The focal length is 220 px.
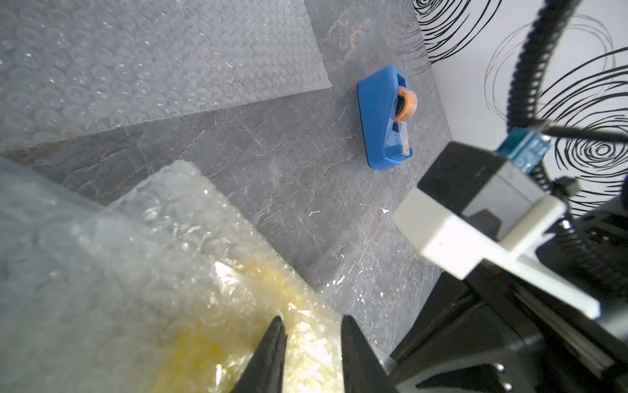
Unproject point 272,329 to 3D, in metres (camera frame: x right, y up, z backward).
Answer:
(-0.015, -0.046, -0.083)

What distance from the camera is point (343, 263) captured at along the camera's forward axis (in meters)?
0.233

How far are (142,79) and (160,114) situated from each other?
2.1cm

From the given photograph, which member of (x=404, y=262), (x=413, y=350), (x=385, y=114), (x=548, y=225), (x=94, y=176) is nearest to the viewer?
(x=548, y=225)

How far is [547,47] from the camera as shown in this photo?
0.287 ft

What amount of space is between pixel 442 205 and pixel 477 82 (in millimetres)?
625

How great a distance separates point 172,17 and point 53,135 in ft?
0.338

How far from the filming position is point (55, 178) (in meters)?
0.108

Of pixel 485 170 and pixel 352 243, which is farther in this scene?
pixel 352 243

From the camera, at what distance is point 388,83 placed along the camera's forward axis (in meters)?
0.278

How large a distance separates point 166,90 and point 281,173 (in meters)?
0.097

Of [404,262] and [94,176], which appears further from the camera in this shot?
[404,262]

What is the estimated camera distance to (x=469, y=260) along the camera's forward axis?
92 mm

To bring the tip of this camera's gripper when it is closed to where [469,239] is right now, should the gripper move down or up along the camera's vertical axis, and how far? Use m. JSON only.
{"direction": "up", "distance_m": 0.035}

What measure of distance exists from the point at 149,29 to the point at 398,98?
0.847ft

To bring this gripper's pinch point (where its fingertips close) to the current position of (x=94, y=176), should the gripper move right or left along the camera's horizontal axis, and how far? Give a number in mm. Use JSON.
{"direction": "left", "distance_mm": 116}

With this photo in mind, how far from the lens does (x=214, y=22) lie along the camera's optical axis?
172 millimetres

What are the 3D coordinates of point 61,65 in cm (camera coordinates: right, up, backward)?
(-13.0, 6.5, -11.4)

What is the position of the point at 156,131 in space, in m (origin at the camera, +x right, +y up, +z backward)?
(-0.097, 0.039, -0.138)

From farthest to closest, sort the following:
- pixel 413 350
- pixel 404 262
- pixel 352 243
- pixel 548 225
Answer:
pixel 404 262
pixel 352 243
pixel 413 350
pixel 548 225

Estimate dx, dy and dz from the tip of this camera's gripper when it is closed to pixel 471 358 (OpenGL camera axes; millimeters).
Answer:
(85, -28, -21)

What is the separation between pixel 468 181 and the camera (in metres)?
0.091

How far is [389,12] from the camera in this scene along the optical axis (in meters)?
0.409

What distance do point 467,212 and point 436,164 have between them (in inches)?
1.18

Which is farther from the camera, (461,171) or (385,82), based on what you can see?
(385,82)

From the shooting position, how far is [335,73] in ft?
0.891

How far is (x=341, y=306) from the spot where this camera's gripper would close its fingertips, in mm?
140
